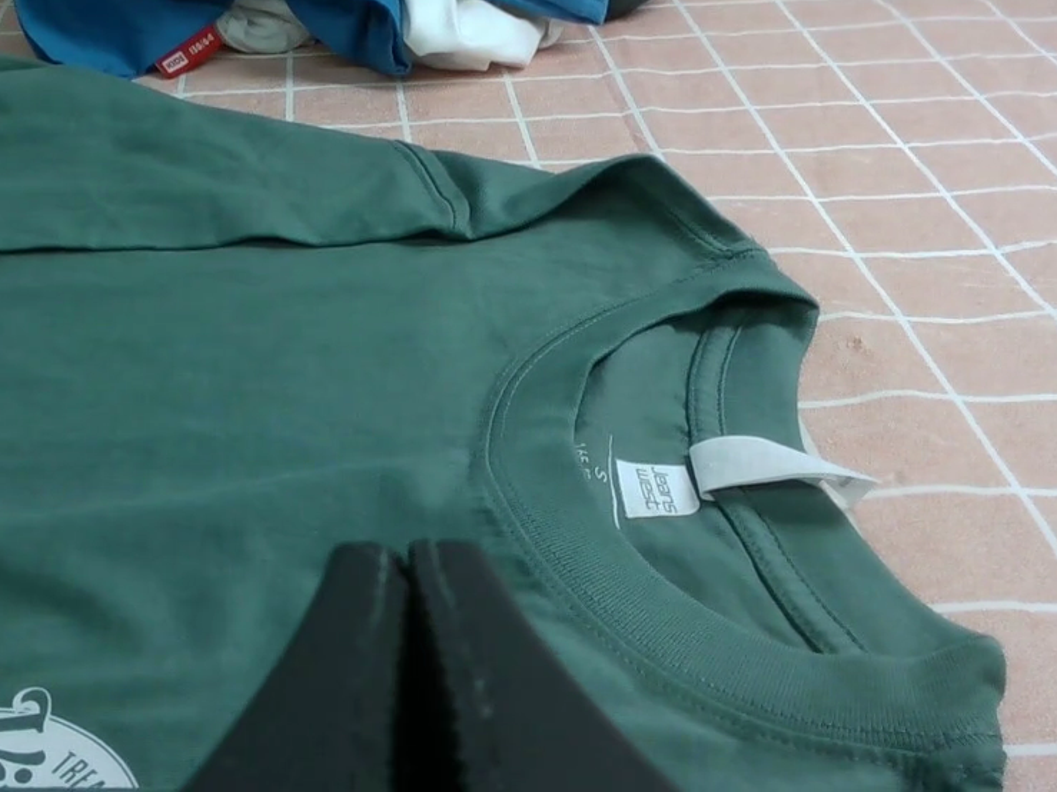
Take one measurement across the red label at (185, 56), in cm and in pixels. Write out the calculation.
Actual size ≈ 3.3 cm
Endpoints: (161, 74), (219, 34)
Size in pixels = √((219 − 161)² + (74 − 34)²) = 70 px
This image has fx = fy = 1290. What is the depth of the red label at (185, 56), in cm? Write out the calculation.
Distance from the camera = focal length × actual size ÷ size in pixels = 1290 × 3.3 ÷ 70 = 60.8 cm
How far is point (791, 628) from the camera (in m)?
0.305
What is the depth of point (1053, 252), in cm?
44.0
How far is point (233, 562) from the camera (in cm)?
32.9
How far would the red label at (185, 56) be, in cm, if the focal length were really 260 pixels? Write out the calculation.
Distance from the camera = focal length × actual size ÷ size in pixels = 260 × 3.3 ÷ 70 = 12.3 cm
